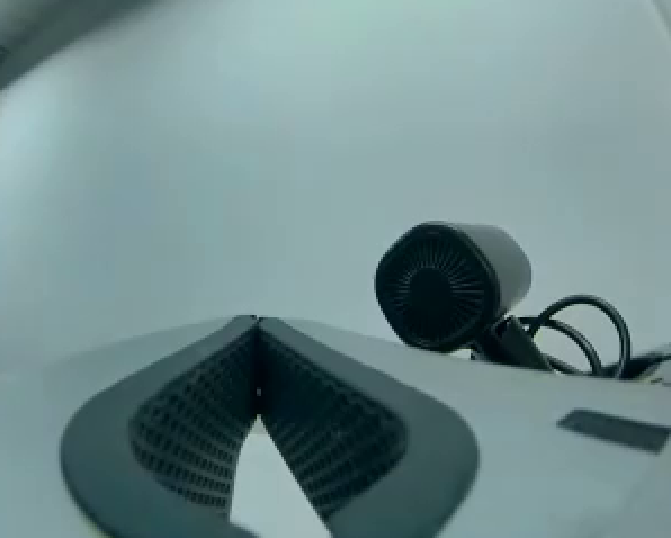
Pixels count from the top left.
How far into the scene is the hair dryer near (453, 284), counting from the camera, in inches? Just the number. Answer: 7.3
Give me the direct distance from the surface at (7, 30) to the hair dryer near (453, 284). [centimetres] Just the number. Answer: 304.0
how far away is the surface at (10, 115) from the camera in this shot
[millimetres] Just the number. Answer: 1340
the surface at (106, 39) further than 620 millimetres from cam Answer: yes
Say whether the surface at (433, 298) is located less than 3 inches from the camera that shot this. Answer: no
